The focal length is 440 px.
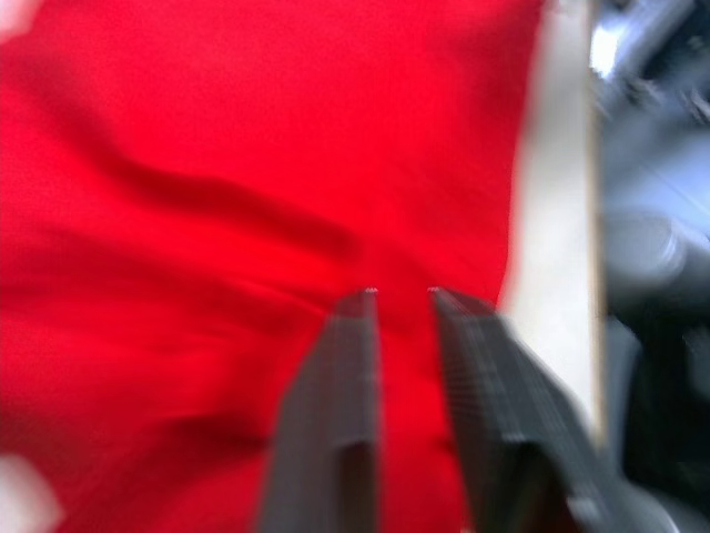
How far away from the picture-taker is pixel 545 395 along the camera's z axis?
6.4 cm

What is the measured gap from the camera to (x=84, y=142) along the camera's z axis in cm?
14.9

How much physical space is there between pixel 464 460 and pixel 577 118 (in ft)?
0.661

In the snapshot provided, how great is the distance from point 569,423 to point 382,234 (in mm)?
102

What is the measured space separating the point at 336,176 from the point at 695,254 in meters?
0.345

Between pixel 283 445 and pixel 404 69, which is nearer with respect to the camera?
pixel 283 445

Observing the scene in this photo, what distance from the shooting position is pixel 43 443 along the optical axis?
0.403 ft

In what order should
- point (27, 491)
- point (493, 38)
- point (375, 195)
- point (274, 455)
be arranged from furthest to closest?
point (493, 38)
point (375, 195)
point (27, 491)
point (274, 455)

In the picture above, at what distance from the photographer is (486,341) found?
0.072 meters

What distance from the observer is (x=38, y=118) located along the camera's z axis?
0.155 m

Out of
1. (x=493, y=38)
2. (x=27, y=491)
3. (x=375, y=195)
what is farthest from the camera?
(x=493, y=38)

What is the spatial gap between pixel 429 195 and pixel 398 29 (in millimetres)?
102

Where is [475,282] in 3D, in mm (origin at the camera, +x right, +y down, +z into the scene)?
(42, 6, 154)

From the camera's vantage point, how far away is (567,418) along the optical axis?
61 millimetres

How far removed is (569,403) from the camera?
0.063 metres

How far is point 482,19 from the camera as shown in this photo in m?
0.233

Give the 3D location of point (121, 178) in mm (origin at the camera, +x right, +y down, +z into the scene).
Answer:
(-77, -29, 142)

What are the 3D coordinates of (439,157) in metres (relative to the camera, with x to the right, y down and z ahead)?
(0.036, -0.046, 0.185)

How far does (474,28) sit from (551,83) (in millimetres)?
50

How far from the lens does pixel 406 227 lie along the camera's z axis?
0.159 meters

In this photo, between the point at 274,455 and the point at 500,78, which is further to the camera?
the point at 500,78

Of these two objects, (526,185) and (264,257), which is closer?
(264,257)

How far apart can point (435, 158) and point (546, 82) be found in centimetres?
8.9
